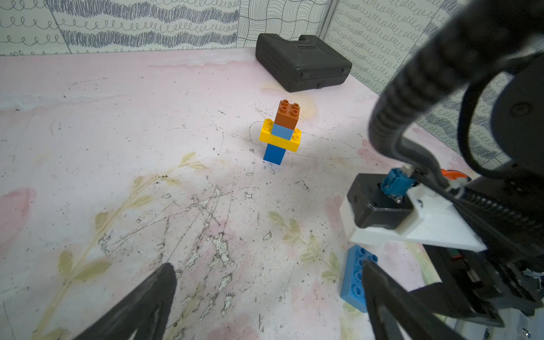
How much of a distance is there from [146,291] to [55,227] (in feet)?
0.751

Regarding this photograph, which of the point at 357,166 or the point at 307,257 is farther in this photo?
the point at 357,166

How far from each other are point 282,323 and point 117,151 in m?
0.306

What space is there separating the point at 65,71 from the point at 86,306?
1.314ft

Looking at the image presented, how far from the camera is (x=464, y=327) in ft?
0.801

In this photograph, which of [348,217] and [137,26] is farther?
[137,26]

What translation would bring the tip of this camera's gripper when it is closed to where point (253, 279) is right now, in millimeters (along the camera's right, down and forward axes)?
(-18, 74, 127)

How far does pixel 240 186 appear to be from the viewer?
11.61 inches

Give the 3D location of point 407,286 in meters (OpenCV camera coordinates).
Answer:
(0.191, 0.155, 0.261)

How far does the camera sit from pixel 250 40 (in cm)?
64.1

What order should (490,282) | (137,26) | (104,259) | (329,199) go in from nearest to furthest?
(490,282), (104,259), (329,199), (137,26)

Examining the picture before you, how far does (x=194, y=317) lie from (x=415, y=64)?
24.5 cm

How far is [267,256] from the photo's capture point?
24.1cm

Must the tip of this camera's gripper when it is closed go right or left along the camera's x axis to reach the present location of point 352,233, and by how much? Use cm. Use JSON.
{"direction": "right", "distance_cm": 6.2}

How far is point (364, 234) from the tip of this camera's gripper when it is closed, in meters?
0.082

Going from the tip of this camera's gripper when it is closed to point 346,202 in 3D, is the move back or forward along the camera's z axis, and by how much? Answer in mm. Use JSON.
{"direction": "forward", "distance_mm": 59}

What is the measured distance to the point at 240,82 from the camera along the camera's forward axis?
1.551 feet

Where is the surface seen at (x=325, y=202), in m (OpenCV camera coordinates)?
(0.094, 0.057, 0.314)

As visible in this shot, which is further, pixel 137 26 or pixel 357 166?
pixel 137 26

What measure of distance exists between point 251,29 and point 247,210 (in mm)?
582

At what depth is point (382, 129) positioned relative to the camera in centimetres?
6.3

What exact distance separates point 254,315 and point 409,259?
0.795 ft

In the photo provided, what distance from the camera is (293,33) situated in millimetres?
723

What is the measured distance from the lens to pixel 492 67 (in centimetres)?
3.9

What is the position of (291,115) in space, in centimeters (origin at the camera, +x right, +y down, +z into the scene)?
(3.4, -6.6, 27.2)

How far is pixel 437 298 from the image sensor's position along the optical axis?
0.480 feet

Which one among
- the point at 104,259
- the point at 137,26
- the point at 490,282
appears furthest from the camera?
the point at 137,26
